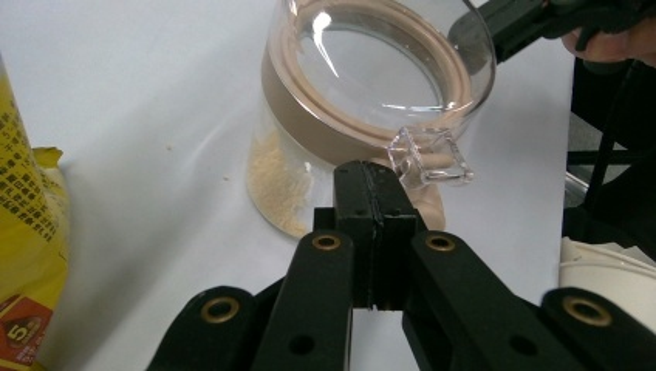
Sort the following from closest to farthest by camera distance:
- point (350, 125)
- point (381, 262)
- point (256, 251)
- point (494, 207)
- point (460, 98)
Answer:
point (381, 262), point (350, 125), point (460, 98), point (256, 251), point (494, 207)

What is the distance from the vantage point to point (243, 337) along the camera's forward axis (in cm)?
5.4

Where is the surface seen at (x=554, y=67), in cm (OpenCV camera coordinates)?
(23.1, -11.9, 33.6)

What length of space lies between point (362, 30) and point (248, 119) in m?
0.101

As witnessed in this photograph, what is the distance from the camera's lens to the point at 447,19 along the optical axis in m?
0.141

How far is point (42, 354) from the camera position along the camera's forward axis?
0.128 m

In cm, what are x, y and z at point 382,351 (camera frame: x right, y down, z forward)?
(2.8, 8.2, 16.4)

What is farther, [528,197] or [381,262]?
[528,197]

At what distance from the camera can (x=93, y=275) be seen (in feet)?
0.474

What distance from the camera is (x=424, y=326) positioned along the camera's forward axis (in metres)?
0.073

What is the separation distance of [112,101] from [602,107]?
4.793 ft

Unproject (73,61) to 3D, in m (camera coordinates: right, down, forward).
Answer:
(-0.145, -0.071, 0.190)

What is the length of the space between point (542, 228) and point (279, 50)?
221mm

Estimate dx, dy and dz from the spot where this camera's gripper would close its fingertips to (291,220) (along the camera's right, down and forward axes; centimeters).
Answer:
(-2.9, 1.2, 6.0)

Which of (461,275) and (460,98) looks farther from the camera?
(460,98)

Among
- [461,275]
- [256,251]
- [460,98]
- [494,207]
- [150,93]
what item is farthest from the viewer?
[494,207]

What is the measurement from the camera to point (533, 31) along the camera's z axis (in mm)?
144

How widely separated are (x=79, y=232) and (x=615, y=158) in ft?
4.747

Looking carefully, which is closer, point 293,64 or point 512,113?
point 293,64

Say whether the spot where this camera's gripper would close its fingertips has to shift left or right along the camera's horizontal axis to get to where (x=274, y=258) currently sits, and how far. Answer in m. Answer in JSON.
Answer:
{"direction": "left", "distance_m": 0.037}

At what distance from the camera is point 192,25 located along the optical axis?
0.228 m

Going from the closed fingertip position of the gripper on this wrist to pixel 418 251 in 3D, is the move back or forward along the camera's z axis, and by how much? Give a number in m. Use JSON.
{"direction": "back", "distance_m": 0.041}

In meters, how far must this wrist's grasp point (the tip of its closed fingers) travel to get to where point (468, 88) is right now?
0.067

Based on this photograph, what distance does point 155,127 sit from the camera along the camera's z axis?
185mm

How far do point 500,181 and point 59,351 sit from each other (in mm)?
265

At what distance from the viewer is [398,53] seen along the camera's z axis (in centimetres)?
13.0
